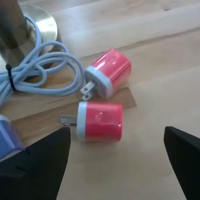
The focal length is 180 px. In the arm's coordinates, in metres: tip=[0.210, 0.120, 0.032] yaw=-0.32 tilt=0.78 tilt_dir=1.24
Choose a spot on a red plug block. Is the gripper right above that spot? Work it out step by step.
Red plug block: pixel (101, 119)
Going straight down, the gripper lands at: (115, 144)
Error right in the image ~ -0.011 m
Error up in the image ~ 0.016 m
Image right, in the arm's axes = (cos(yaw), sin(yaw)) = (cos(-0.32), sin(-0.32)) = (0.949, -0.315)
Image up, in the arm's axes = (-sin(yaw), cos(yaw)) = (0.315, 0.949)
Move = error right * image right + error up * image up = -0.011 * (0.949, -0.315) + 0.016 * (0.315, 0.949) = (-0.005, 0.019) m
Goal = tip + move = (0.210, 0.120) + (-0.005, 0.019) = (0.205, 0.139) m
Length of the move = sqrt((-0.005)**2 + 0.019**2) = 0.01965 m
Lined up (within 0.02 m)? 0.01965 < 0.02, so yes
